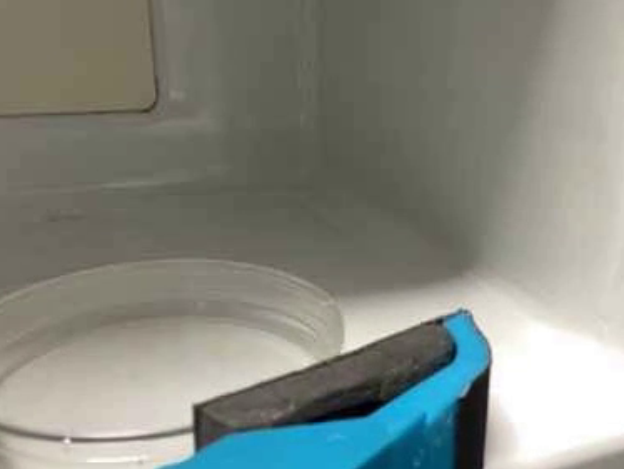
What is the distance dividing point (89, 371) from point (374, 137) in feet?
0.649

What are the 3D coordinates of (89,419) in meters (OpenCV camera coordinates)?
(-0.056, 0.047, 0.193)

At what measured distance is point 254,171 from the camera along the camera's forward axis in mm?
426

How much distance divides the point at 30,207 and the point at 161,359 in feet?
0.632

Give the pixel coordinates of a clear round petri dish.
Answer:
(132, 363)

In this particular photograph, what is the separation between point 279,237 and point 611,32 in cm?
17.0

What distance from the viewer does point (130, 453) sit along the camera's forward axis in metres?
0.161

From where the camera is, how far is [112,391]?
0.204 metres

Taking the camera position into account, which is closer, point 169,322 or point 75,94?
point 169,322

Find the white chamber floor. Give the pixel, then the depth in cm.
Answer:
(568, 379), 21.0 cm

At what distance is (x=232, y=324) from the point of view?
23.6 centimetres

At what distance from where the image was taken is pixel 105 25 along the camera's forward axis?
0.379 meters

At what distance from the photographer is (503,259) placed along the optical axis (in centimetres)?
26.9

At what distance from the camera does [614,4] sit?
201 mm

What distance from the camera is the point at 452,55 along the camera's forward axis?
0.291 meters

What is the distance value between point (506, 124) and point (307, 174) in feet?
0.606

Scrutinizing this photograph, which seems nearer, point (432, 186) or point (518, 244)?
point (518, 244)

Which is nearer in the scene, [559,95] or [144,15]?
[559,95]

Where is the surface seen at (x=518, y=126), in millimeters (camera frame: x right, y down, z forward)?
(70, -37, 253)
